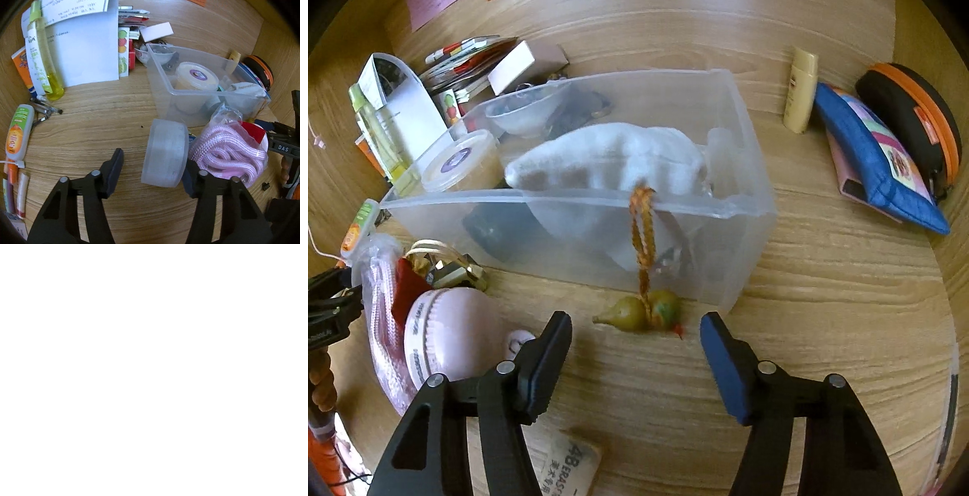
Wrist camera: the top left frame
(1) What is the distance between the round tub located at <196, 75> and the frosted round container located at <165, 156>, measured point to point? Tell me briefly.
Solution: approx 12.6 centimetres
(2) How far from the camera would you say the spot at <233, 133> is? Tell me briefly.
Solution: Depth: 9.5 centimetres.
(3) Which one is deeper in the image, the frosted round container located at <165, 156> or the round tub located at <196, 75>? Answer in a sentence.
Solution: That's the round tub.
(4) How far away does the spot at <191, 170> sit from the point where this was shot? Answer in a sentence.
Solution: I'd estimate 7.9 centimetres.
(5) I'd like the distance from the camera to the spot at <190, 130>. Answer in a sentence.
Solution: I'd say 16.8 centimetres.
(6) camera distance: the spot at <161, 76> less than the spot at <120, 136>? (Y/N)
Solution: Y
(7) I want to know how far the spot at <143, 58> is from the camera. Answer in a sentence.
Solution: That's 23.0 centimetres.
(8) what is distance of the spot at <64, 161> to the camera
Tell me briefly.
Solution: 11.4 centimetres from the camera.
